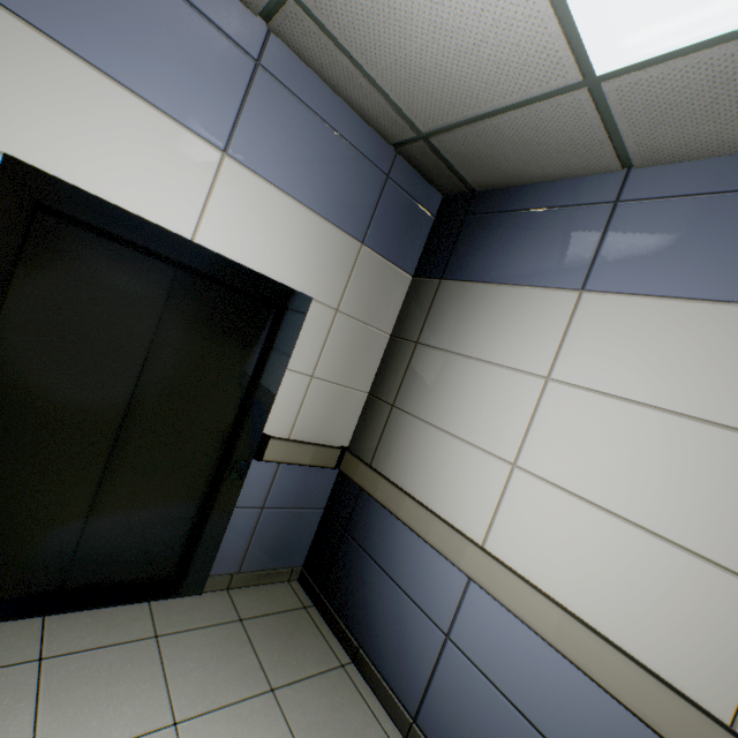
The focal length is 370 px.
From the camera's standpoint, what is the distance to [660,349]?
1.65 metres

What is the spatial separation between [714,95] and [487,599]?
7.91ft

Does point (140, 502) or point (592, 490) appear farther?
point (140, 502)

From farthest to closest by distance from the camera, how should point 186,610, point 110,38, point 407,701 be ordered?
point 186,610, point 407,701, point 110,38

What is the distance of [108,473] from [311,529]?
152cm

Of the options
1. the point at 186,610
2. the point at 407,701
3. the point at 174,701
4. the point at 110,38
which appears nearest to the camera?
the point at 110,38

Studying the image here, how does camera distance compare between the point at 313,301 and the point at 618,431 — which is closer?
the point at 618,431

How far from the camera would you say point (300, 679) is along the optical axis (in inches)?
83.7

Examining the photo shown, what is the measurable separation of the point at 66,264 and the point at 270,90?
1.38 m

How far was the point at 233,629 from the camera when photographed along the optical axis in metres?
2.29

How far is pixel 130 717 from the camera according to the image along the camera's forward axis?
1.64m

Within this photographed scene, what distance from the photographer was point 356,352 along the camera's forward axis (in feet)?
9.20

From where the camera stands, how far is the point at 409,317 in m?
2.85

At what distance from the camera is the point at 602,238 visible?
1961 mm

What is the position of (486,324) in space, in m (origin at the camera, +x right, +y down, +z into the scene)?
(0.74, -0.28, 2.34)

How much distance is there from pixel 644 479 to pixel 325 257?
82.2 inches

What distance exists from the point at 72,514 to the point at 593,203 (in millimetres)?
3344

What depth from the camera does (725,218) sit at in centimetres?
160

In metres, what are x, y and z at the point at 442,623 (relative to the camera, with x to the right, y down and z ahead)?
(0.41, 1.41, 2.04)

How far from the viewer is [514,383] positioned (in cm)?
210

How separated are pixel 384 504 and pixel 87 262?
2172 millimetres

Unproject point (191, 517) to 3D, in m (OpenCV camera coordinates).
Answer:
(-1.17, 0.98, 2.45)

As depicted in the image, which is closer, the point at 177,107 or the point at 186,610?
the point at 177,107
